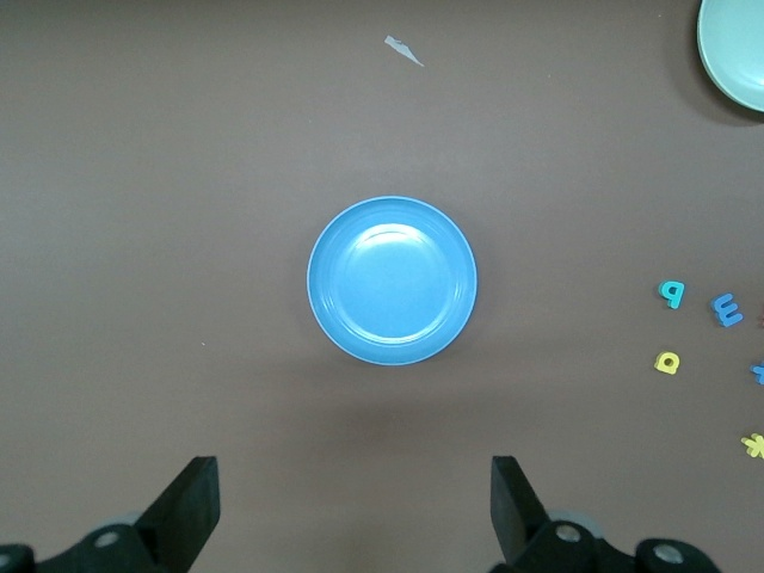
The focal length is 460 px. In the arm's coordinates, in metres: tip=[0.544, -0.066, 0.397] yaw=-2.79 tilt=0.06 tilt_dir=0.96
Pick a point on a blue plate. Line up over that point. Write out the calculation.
Blue plate: pixel (393, 281)
Spot straight below the gripper: (393, 303)
Error right in the image: about 0.001 m
Error up in the image: about 0.028 m
Image right, in the arm's axes = (cos(yaw), sin(yaw)) = (cos(-2.79), sin(-2.79)) = (-0.939, -0.344)
Image up, in the arm's axes = (-sin(yaw), cos(yaw)) = (0.344, -0.939)
Move = error right * image right + error up * image up = 0.001 * (-0.939, -0.344) + 0.028 * (0.344, -0.939) = (0.009, -0.027) m
New position = tip + move = (0.544, -0.066) + (0.009, -0.027) = (0.553, -0.093) m
Length of the move = sqrt(0.009^2 + (-0.027)^2) = 0.028 m
Lined up to begin with (within 0.02 m)? 0.028 >= 0.02, so no
